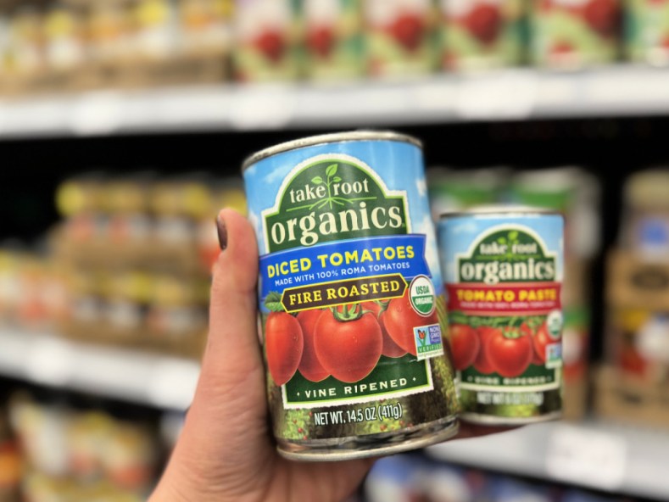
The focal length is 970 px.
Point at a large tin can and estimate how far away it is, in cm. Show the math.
Location: (351, 297)
Edge pixels: (331, 136), (369, 454)
Apparent span = √((369 − 331)² + (454 − 136)²) = 320 px
Actual span ≈ 12.3 cm
Depth = focal length × actual span ÷ apparent span = 970 × 12.3 ÷ 320 = 37.3 cm
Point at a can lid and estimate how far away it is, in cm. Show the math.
Location: (330, 140)
Edge pixels: (242, 164), (416, 138)
Apparent span = √((416 − 242)² + (164 − 138)²) = 176 px
Actual span ≈ 6.8 cm
Depth = focal length × actual span ÷ apparent span = 970 × 6.8 ÷ 176 = 37.5 cm
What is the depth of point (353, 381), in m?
0.373
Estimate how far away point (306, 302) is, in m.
0.375
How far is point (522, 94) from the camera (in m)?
0.501
